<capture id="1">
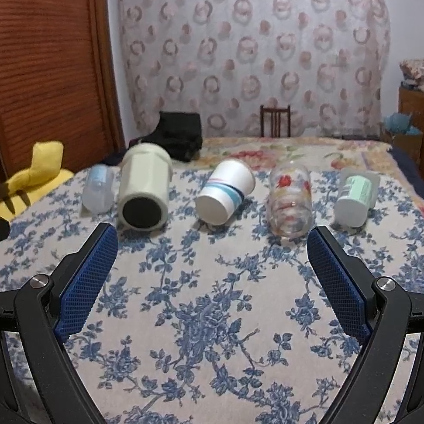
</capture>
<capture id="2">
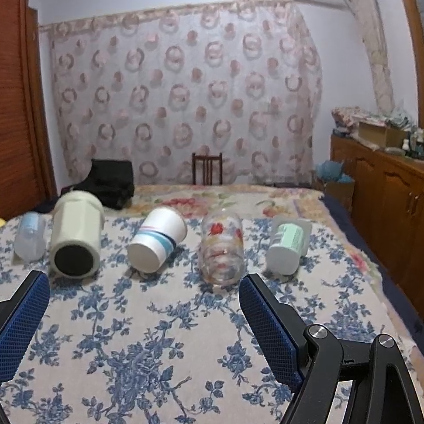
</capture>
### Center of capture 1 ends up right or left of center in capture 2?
Left

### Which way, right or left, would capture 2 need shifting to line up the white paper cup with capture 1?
Right

